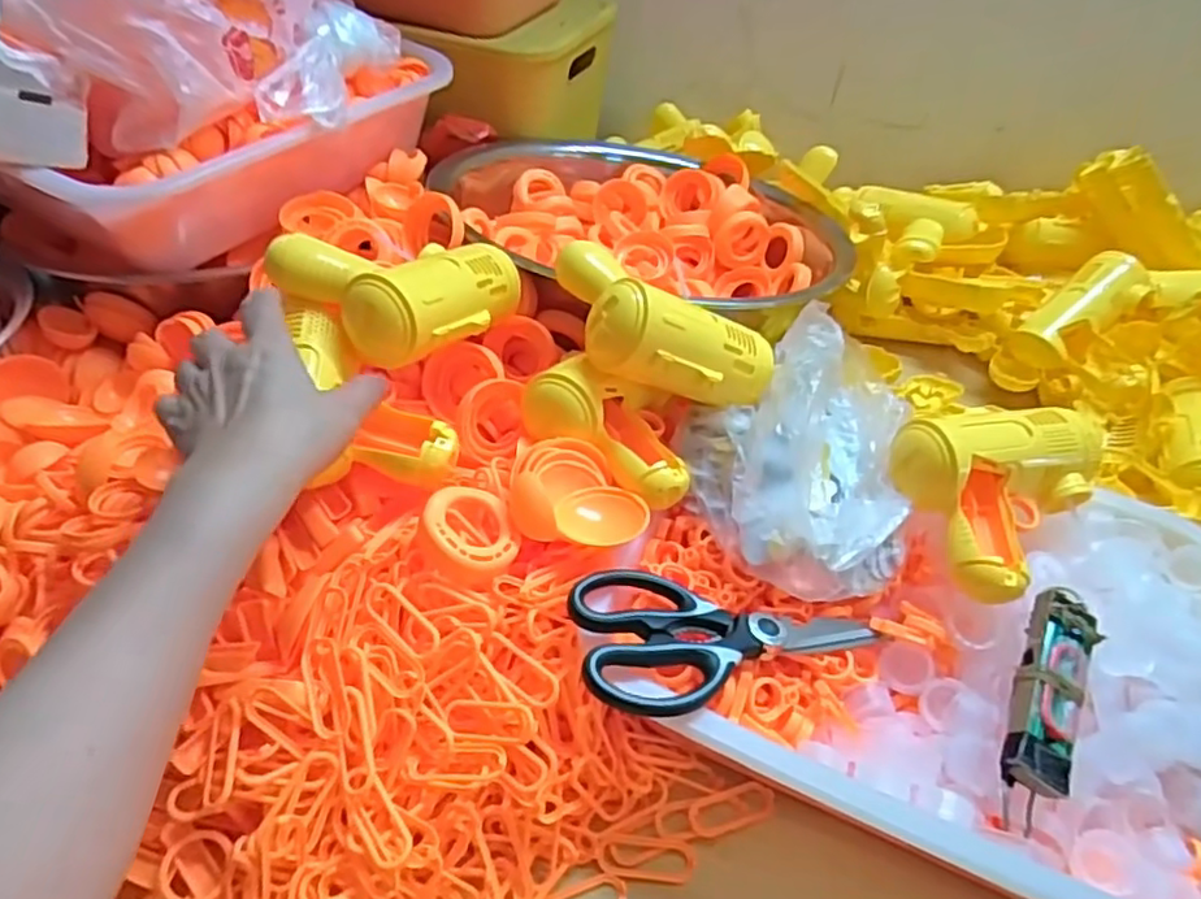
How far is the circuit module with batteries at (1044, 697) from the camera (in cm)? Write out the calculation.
Edges: (1077, 596), (1025, 837)
Physical size across the view ~ 13.2 cm
Apparent size = sqrt((1077 - 1025)**2 + (837 - 596)**2) = 247 px
Focal length ~ 760 px
Depth = focal length * physical size / apparent size = 760 * 13.2 / 247 = 40.6 cm
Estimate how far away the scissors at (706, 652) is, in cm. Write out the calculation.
Edges: (579, 580), (866, 645)
Physical size across the view ~ 16.2 cm
Apparent size = sqrt((866 - 579)**2 + (645 - 580)**2) = 294 px
Depth = focal length * physical size / apparent size = 760 * 16.2 / 294 = 41.9 cm
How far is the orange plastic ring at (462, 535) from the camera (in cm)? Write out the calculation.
Edges: (419, 538), (517, 538)
Physical size across the view ~ 5.6 cm
Apparent size = 517 - 419 = 98 px
Depth = focal length * physical size / apparent size = 760 * 5.6 / 98 = 43.4 cm
